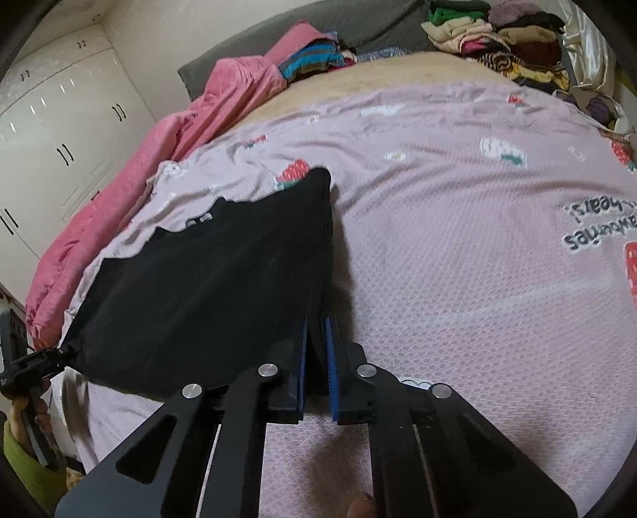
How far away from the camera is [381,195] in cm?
23.0

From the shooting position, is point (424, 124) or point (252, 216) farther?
point (424, 124)

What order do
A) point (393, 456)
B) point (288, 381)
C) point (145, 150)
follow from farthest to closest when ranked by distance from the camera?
point (145, 150) → point (288, 381) → point (393, 456)

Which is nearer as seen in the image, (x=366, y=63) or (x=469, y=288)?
(x=469, y=288)

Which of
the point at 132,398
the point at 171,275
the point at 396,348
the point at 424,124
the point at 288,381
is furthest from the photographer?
the point at 424,124

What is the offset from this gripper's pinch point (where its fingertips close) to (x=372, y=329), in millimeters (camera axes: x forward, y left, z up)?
(21, -35, -7)

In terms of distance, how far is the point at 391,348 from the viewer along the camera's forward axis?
136 millimetres

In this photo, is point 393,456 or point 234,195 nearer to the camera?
point 393,456

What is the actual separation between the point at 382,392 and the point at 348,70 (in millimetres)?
1450

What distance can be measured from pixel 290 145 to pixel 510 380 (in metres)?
0.44

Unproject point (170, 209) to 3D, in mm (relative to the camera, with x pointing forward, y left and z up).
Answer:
(391, 272, 98)

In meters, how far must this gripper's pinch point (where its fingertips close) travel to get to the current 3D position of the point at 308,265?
0.05

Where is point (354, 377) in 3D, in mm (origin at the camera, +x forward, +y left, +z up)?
(75, -13, -39)

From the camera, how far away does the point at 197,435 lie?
50mm

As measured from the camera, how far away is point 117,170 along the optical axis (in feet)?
5.52

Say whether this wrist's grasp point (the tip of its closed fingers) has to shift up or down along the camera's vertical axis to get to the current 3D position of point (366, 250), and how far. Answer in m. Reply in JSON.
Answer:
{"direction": "up", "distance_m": 0.046}

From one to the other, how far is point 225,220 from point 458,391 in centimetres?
27.2

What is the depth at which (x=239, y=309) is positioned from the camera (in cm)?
16.6

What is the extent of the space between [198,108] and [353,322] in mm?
1457

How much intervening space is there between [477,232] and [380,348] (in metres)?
0.12

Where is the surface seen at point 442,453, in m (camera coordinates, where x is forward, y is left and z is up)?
(0.044, -0.034, -0.052)

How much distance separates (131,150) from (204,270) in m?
2.70

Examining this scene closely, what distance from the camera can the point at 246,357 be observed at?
5.71 inches

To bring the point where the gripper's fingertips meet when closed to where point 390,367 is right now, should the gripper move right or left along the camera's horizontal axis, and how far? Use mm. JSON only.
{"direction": "right", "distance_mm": 42}

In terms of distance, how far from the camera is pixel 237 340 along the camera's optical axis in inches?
6.05

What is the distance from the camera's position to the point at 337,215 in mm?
233

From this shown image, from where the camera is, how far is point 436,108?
0.33 meters
